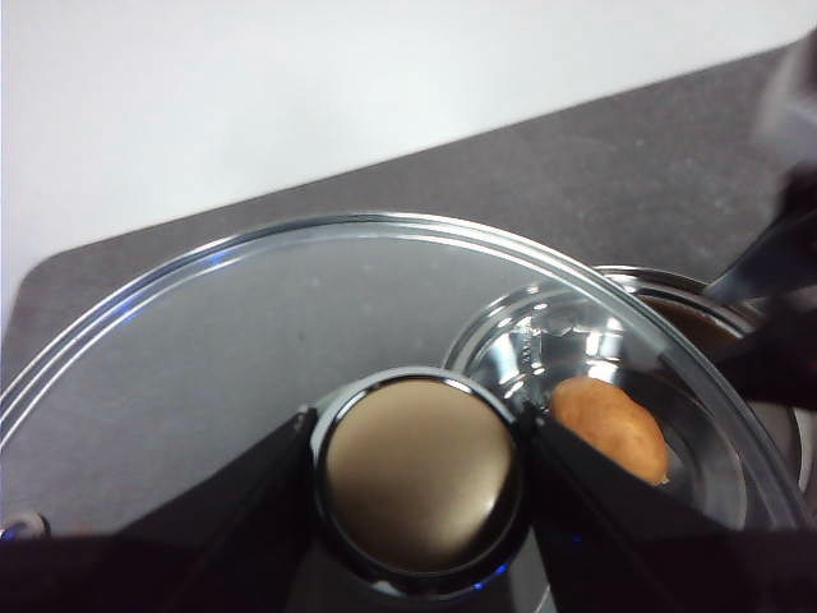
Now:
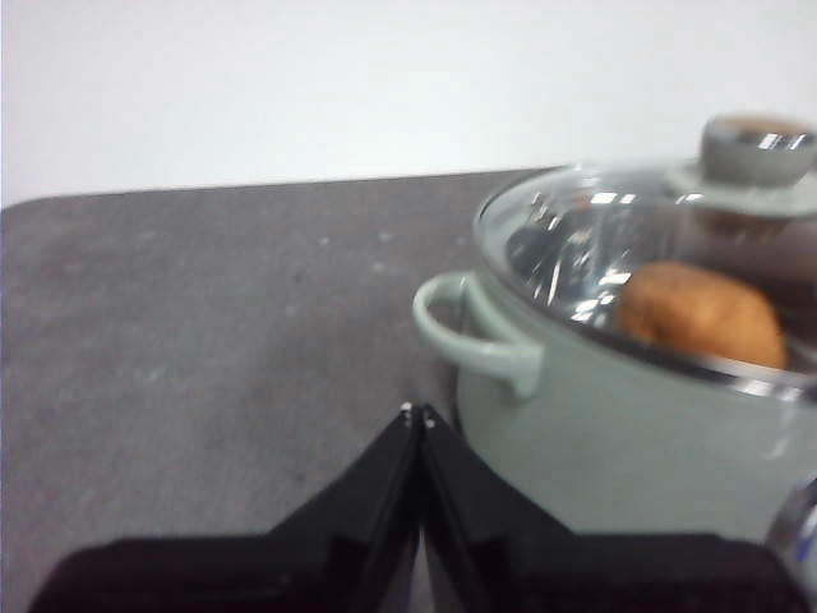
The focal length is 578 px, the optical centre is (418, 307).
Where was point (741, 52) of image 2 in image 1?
out of view
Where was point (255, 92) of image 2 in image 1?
[220, 134]
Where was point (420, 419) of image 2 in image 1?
on the gripper
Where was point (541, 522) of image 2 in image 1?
on the gripper
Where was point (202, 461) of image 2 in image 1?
hidden
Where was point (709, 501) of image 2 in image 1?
out of view
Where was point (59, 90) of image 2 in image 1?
[42, 172]
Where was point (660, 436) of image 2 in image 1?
hidden
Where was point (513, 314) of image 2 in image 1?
hidden
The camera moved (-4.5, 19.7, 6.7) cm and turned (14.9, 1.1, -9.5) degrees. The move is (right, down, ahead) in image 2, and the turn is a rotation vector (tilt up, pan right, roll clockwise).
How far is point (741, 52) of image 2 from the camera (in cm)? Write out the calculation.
Same point in image 1: out of view, so can't triangulate
Estimated depth: about 77.1 cm
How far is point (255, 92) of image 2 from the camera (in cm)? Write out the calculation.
Same point in image 1: (220, 134)
Lens distortion: small
With the camera's turn undone = (220, 134) rotated by (-14.9, -1.1, 9.5) degrees = (235, 259)
Parallax in y = 259 - 92 = 167 px
Pixels from centre = 259 - 307 = -48 px
Depth = (focal length * move down - pixels from centre * move ahead) / parallax = (578 * 19.7 - (-48) * 6.7) / 167 = (11386.6 - (-321.6)) / 167 = 11708.2 / 167 = 70.1 cm
